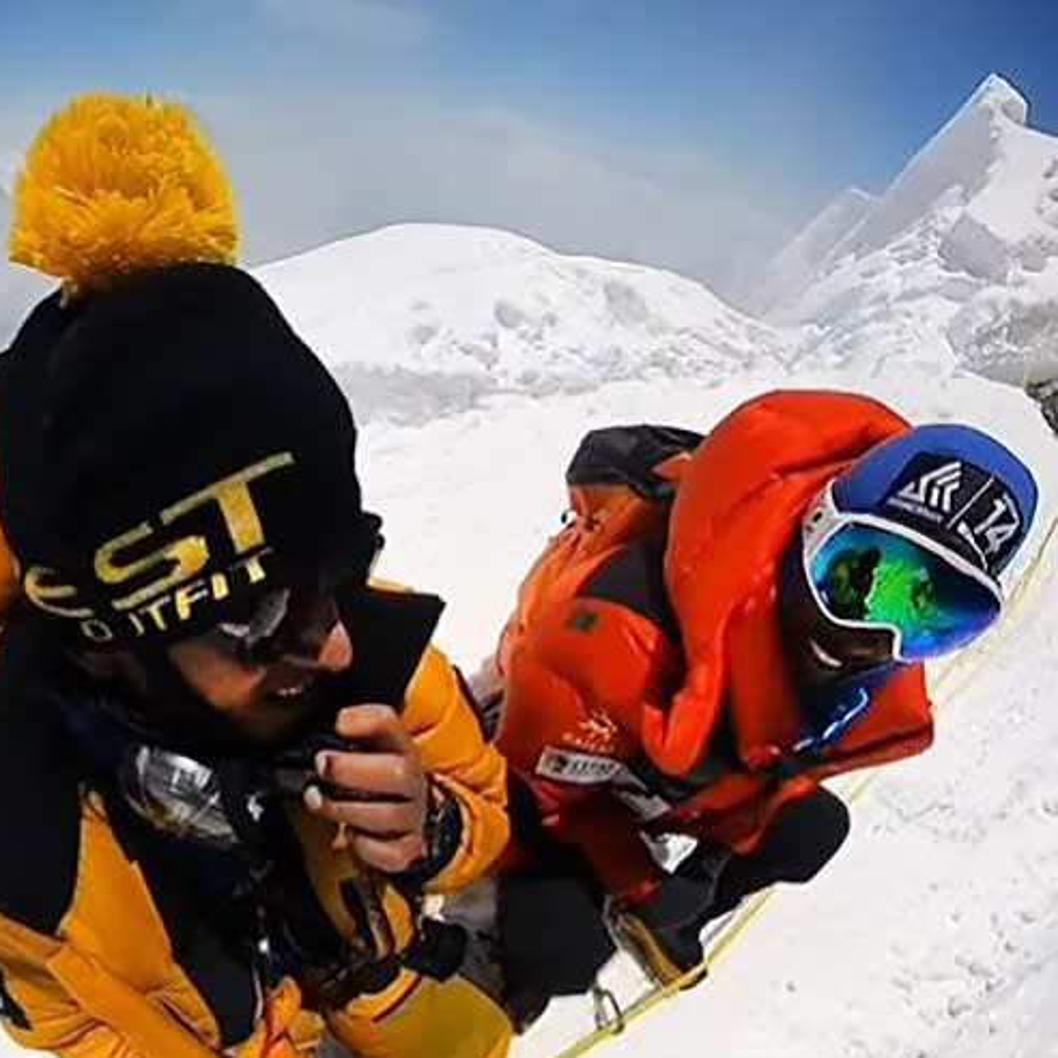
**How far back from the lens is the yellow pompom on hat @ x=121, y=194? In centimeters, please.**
I'd estimate 130.7 centimeters.

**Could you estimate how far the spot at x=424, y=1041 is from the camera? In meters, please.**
2.065 meters, roughly.

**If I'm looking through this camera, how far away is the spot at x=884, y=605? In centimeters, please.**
Roughly 168.3 centimeters.

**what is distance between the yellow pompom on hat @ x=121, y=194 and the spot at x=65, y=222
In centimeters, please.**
About 3.8 centimeters apart.

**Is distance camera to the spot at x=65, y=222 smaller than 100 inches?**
Yes

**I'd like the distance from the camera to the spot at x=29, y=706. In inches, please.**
I'd say 59.0 inches.

